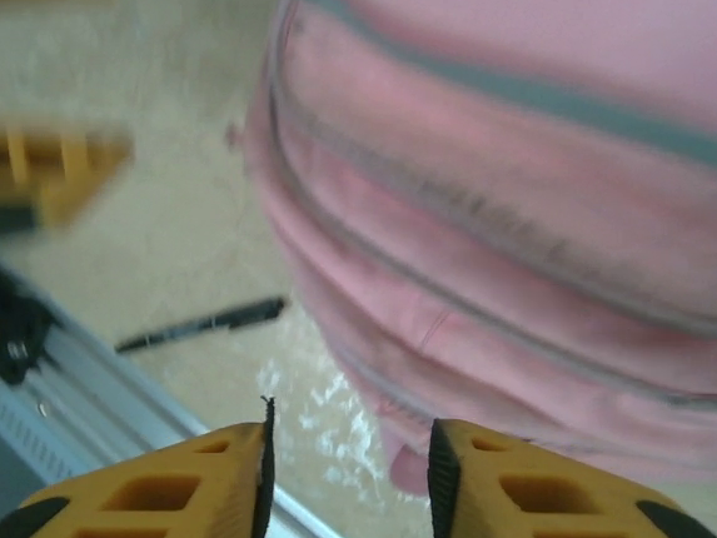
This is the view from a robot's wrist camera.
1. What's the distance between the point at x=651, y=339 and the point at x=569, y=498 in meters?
0.110 meters.
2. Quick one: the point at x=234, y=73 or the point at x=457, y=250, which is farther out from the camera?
The point at x=234, y=73.
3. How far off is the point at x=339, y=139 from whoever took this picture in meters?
0.194 meters.
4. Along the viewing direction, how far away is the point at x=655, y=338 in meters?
0.158 meters.
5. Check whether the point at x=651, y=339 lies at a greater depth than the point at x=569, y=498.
Yes.
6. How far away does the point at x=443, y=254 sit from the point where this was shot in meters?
0.183 meters.
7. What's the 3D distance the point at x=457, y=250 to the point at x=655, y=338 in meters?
0.069 meters.
